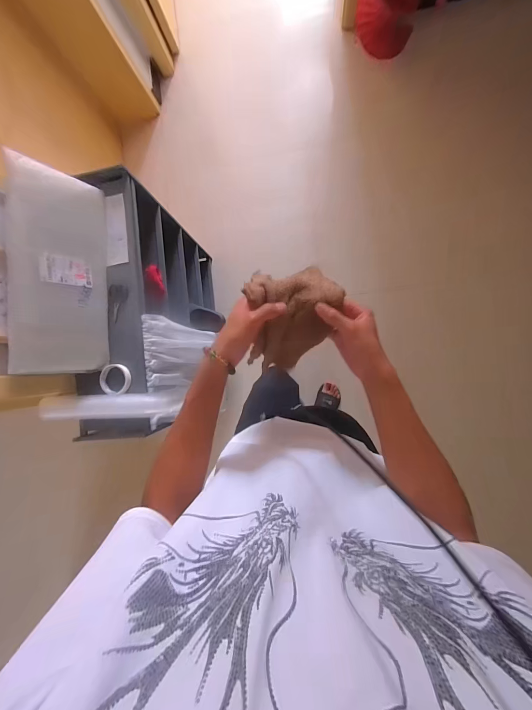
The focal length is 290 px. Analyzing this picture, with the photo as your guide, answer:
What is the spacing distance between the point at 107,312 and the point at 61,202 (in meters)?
0.296

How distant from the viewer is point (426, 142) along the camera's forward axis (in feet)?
6.176

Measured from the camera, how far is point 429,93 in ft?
5.597

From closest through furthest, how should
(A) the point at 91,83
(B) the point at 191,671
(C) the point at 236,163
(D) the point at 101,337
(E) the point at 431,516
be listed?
(B) the point at 191,671
(E) the point at 431,516
(D) the point at 101,337
(A) the point at 91,83
(C) the point at 236,163

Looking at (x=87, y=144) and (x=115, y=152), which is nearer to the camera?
(x=87, y=144)

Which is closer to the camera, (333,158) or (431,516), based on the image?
(431,516)

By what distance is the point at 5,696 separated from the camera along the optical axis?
17.7cm

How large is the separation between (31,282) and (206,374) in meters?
0.596

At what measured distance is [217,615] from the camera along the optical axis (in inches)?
8.85

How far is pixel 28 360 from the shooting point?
2.329ft

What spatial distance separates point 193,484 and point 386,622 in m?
0.268

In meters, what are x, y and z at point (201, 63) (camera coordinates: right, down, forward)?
(-0.394, -1.769, 1.787)

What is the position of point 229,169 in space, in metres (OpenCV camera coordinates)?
(-0.250, -1.268, 2.015)

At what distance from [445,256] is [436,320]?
0.438 metres

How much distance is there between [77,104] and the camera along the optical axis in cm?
145.1

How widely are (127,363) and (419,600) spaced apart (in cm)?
84.1

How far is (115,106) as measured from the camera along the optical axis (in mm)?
1593

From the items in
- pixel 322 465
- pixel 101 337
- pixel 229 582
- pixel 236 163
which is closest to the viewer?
pixel 229 582

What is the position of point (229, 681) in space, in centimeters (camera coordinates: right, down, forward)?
(-2.3, 20.2, 18.2)

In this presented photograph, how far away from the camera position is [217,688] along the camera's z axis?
180 millimetres

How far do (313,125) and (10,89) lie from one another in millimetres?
1674

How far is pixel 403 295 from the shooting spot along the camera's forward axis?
6.892 feet

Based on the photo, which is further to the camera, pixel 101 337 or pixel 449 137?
pixel 449 137
